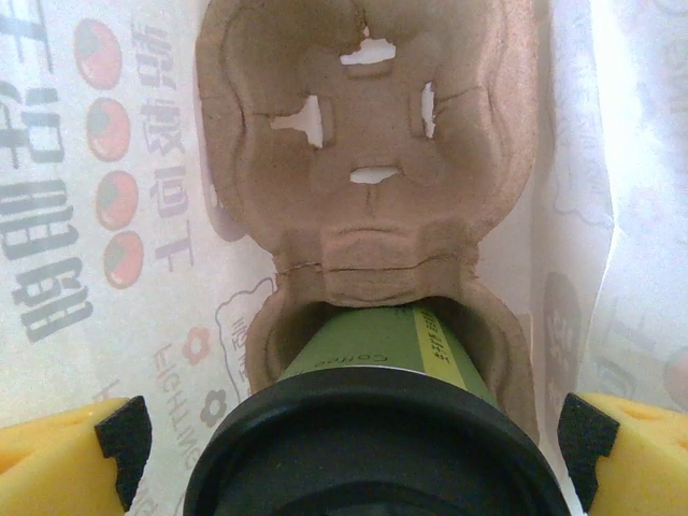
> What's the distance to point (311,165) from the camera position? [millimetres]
197
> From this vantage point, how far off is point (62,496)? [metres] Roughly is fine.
0.07
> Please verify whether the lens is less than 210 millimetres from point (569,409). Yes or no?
yes
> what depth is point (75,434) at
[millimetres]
72
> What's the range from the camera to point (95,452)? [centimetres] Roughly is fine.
8
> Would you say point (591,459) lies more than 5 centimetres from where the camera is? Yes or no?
yes
